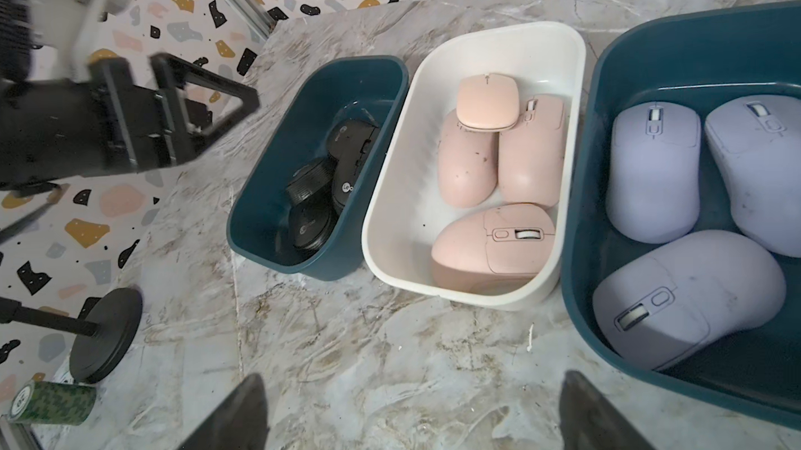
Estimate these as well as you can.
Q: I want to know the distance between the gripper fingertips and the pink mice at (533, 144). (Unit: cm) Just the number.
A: 26
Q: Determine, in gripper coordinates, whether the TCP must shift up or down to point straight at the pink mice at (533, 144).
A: down
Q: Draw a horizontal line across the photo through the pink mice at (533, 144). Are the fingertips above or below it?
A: below
